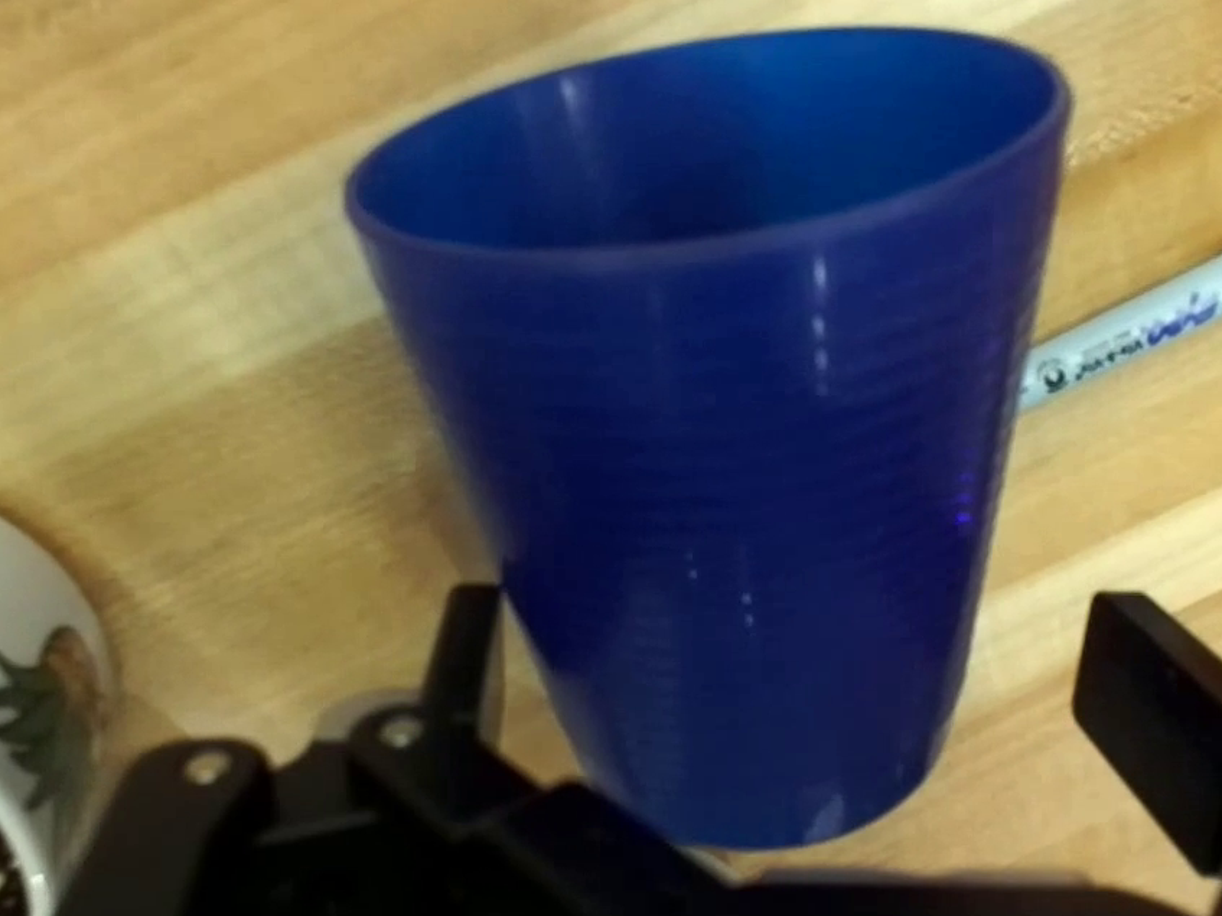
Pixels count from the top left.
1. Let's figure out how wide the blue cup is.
Approximately 0.07 m
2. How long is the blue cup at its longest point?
Approximately 0.10 m
